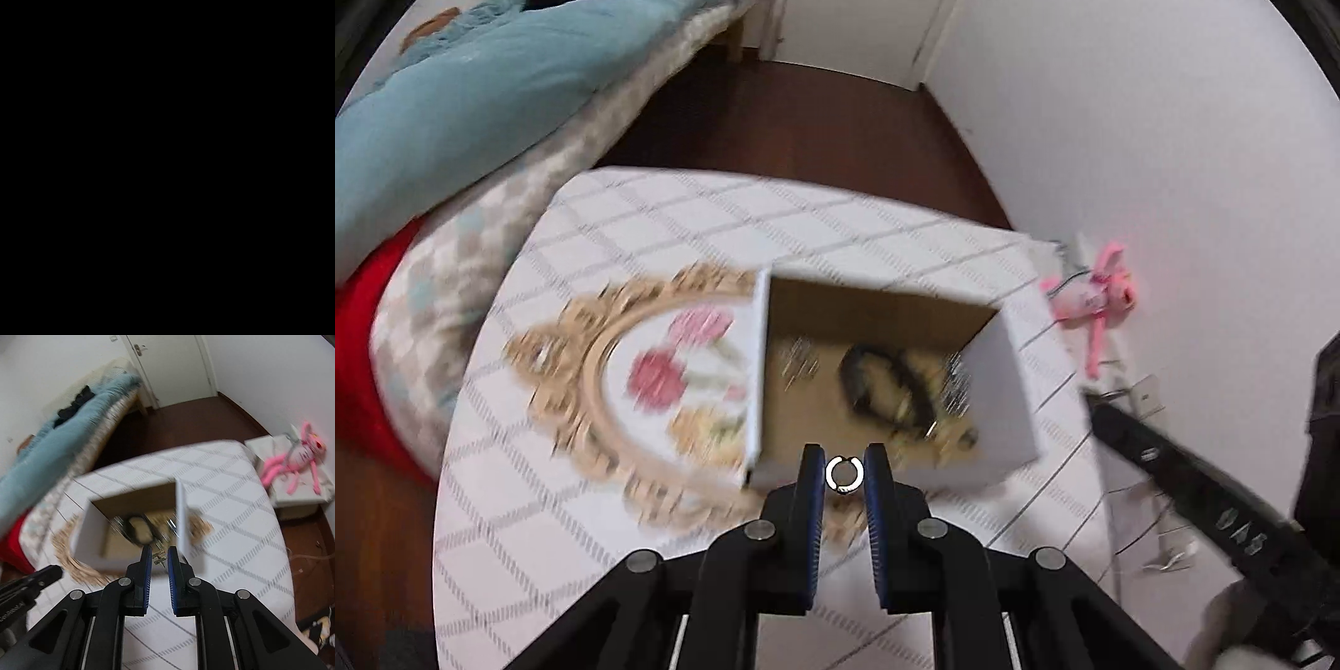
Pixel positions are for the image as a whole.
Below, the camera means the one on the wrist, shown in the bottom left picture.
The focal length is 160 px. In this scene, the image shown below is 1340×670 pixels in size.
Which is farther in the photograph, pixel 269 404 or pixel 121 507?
pixel 269 404

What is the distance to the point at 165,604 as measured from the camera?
19.5 cm

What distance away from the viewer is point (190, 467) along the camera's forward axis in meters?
0.353

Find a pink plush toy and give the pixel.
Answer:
[294,458]

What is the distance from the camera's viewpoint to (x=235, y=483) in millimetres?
292

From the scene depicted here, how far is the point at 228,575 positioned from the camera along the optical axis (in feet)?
0.648

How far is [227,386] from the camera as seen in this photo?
1332 mm

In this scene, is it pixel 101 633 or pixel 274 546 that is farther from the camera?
pixel 274 546

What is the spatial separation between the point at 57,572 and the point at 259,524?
296 mm

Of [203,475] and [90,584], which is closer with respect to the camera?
[90,584]

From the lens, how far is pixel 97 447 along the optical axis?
29.24 inches

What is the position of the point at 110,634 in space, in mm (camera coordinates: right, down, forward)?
(-20, 47, 39)

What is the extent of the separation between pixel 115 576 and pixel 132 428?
1853 mm

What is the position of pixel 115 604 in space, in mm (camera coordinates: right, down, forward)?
(-22, 45, 56)

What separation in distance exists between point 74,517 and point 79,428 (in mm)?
498

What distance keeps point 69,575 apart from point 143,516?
0.212m

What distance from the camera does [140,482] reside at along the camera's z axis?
1.224 feet

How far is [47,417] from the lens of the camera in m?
1.699
